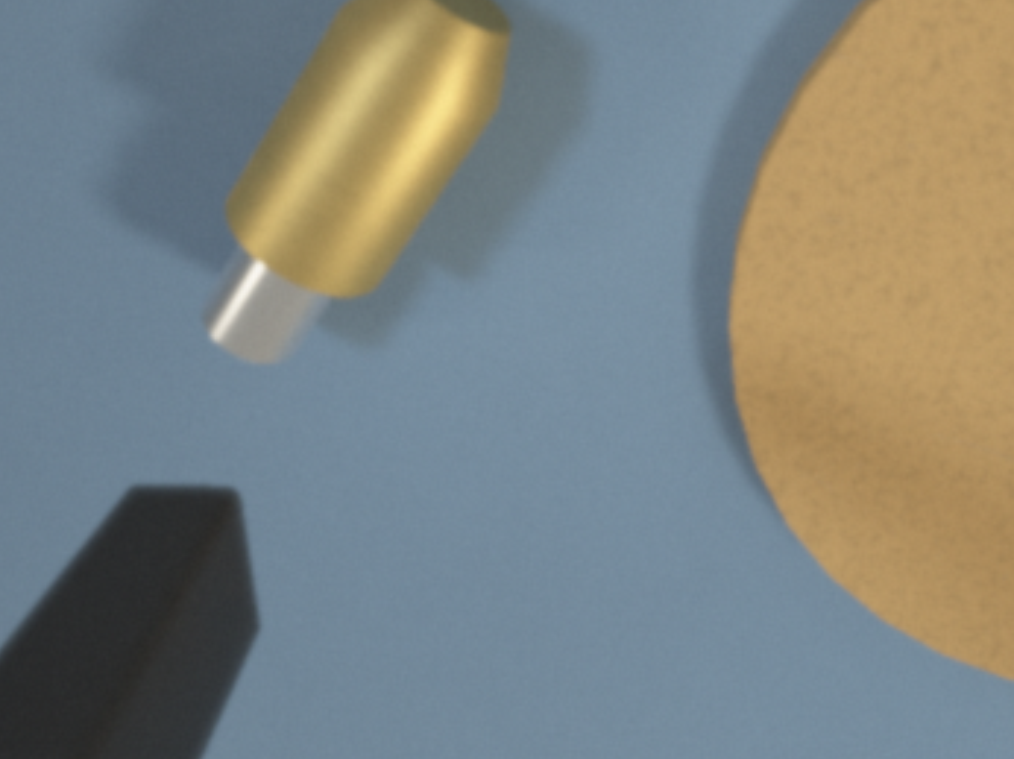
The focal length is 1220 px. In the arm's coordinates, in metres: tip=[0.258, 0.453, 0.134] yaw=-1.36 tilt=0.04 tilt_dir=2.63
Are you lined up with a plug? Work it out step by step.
Plug: pixel (356, 156)
Going straight down, the gripper lands at: (774, 218)
Offset right in the picture ~ -0.039 m
Offset up in the picture ~ 0.010 m
Picture right, in the arm's axes = (cos(yaw), sin(yaw)) = (cos(-1.36), sin(-1.36)) = (0.209, -0.978)
Picture up, in the arm's axes = (-sin(yaw), cos(yaw)) = (0.978, 0.209)
Move = offset right * picture right + offset up * picture up = -0.039 * (0.209, -0.978) + 0.010 * (0.978, 0.209) = (0.002, 0.040) m
Target = tip + move = (0.258, 0.453) + (0.002, 0.040) = (0.260, 0.493) m
Distance to move = sqrt(0.002**2 + 0.040**2) = 0.040 m
Lined up (within 0.02 m)? 0.040 >= 0.02, so no
